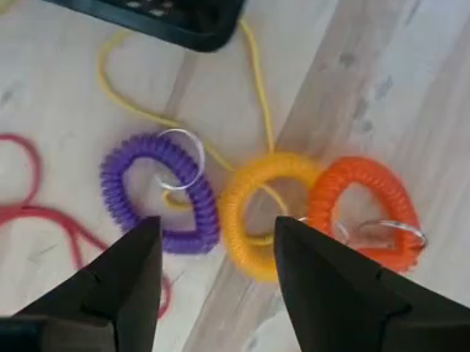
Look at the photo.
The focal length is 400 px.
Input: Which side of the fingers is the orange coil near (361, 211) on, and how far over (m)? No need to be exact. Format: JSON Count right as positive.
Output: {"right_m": 0.06}
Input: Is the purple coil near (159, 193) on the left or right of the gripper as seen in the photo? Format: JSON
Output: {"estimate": "left"}
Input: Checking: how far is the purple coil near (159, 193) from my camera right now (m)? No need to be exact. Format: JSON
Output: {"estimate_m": 0.17}
